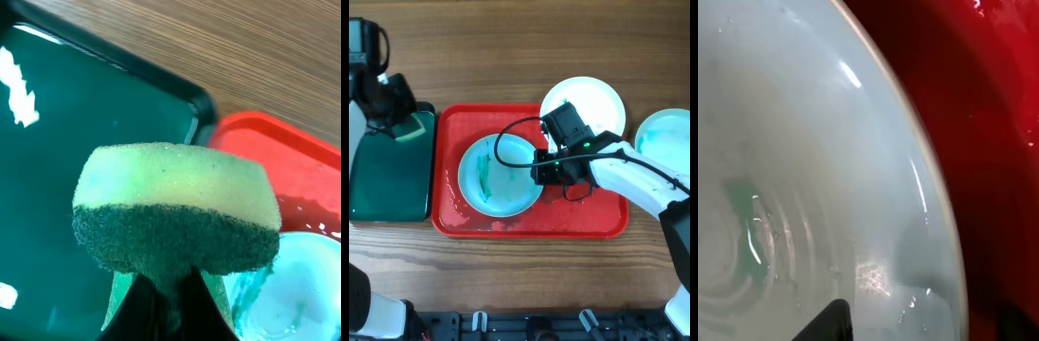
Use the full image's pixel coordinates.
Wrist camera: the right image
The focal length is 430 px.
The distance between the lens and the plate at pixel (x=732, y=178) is 12 centimeters.
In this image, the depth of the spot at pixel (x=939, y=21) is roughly 9 centimeters.
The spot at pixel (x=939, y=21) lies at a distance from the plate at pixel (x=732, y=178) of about 7 centimeters.
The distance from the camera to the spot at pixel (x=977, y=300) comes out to 10 centimeters.
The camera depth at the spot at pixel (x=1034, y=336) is 7 centimeters.
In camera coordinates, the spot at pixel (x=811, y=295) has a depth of 12 centimeters.
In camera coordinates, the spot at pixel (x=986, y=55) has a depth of 9 centimeters.
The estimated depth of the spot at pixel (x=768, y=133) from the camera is 11 centimeters.
